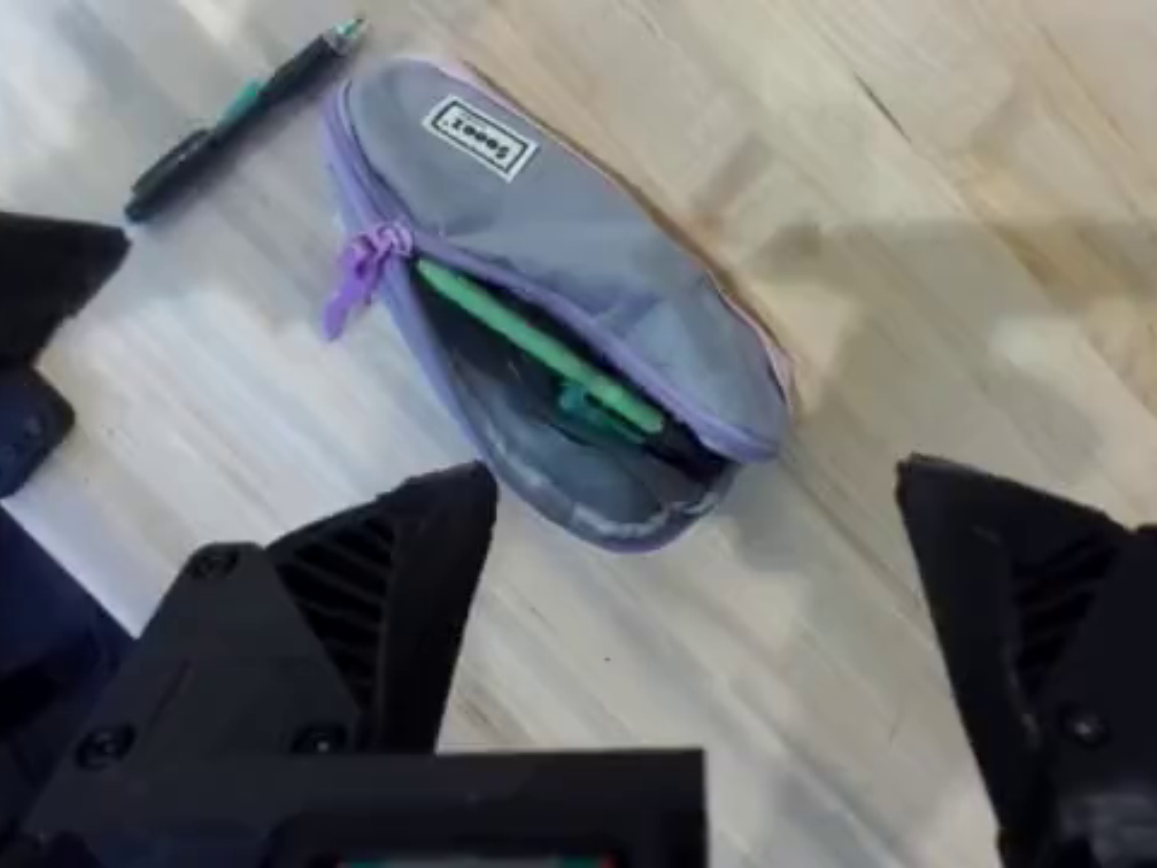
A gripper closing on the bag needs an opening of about 10.6 cm.
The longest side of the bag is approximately 20.0 cm.
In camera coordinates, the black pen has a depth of 39.6 cm.
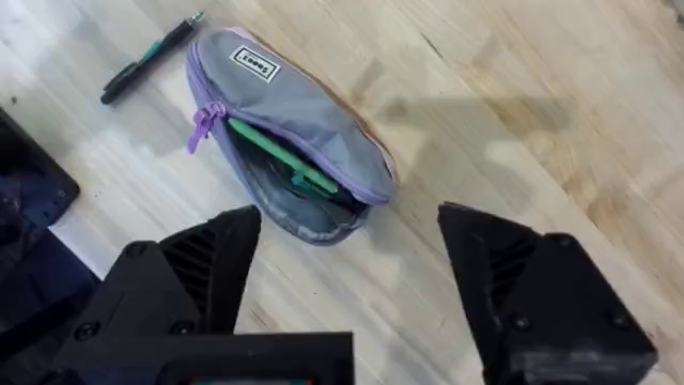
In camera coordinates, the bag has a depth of 32.0 cm.
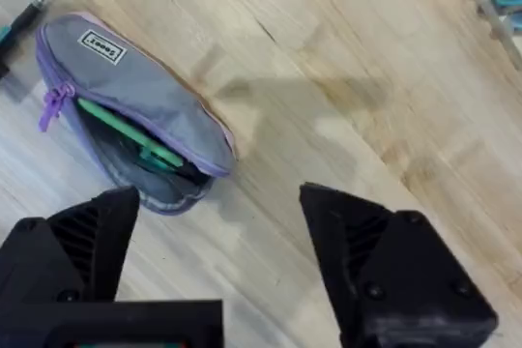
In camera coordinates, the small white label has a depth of 32.1 cm.
